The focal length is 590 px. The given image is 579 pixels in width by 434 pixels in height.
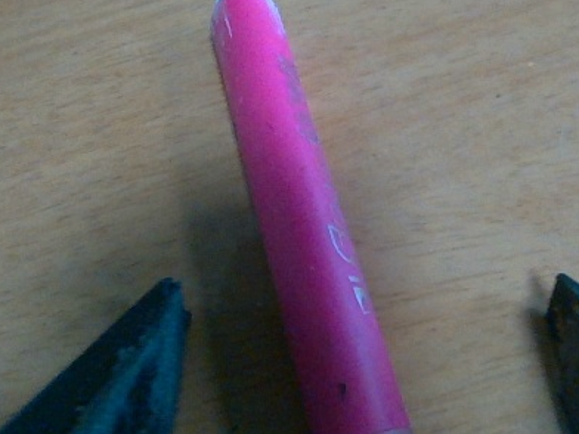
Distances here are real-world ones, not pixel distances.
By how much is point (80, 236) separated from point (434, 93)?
0.268 ft

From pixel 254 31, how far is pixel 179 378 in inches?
2.79

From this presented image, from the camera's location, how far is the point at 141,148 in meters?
0.129

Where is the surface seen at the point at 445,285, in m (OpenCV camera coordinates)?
(0.029, 0.013, 0.111)

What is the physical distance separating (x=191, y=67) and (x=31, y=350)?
7.0 centimetres

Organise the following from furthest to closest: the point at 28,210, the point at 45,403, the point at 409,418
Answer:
the point at 28,210
the point at 409,418
the point at 45,403

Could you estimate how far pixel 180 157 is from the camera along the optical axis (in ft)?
0.418

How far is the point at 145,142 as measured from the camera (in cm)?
12.9

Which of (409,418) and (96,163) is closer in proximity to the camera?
(409,418)

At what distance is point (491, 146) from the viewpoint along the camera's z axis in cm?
12.4

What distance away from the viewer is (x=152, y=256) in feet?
0.385

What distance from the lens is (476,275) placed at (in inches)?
4.39

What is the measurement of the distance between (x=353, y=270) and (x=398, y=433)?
1.05 inches

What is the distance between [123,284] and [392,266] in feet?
0.170

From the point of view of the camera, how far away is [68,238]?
0.120 m

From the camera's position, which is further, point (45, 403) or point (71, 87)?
point (71, 87)

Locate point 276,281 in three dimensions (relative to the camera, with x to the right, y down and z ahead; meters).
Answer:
(-0.002, 0.011, 0.104)

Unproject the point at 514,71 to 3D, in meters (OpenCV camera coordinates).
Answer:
(0.052, -0.033, 0.132)

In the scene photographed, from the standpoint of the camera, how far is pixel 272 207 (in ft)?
0.354

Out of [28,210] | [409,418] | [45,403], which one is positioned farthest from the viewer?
[28,210]

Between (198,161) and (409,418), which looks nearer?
(409,418)

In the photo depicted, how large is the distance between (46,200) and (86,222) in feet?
0.035

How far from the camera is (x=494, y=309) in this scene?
0.108 m
